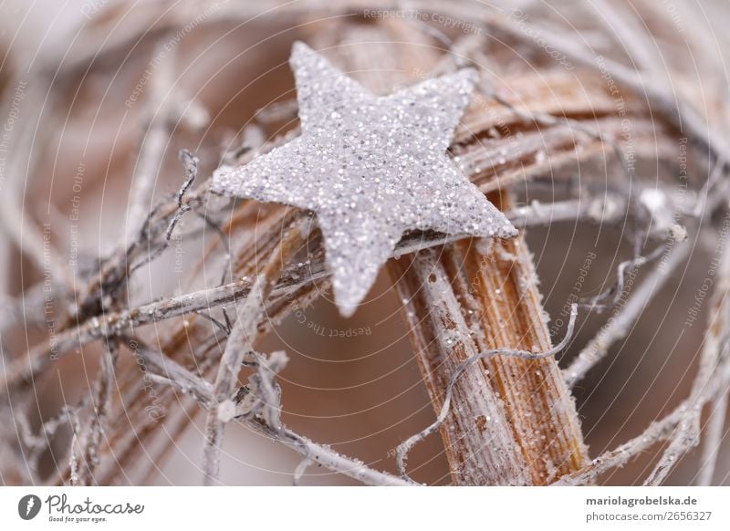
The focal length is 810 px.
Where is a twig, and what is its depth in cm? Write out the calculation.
Position in the image: (260, 427)
Edges: (137, 348), (411, 484)
Apparent span = √((411 - 137)² + (484 - 348)²) = 306 px
True span ≈ 4.1 cm
Depth = focal length · true span / apparent span = 810 · 4.1 / 306 = 10.9 cm
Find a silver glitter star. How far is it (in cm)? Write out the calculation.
Position in the image: (369, 171)
Edges: (221, 168), (516, 231)
Apparent span = √((516 - 221)² + (231 - 168)²) = 302 px
True span ≈ 3.8 cm
Depth = focal length · true span / apparent span = 810 · 3.8 / 302 = 10.2 cm
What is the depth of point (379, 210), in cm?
10.0
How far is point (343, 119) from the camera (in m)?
0.107
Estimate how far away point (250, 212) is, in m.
0.115
